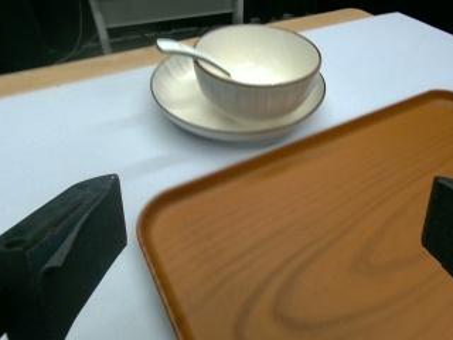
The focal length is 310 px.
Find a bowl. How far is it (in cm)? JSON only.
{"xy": [269, 57], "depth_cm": 31.4}
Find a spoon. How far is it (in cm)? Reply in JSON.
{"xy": [169, 46], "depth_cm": 24.8}
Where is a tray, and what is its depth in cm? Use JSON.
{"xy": [286, 255], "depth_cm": 21.5}
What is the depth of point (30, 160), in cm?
27.0
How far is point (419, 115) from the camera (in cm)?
33.6
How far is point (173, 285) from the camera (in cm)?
19.6
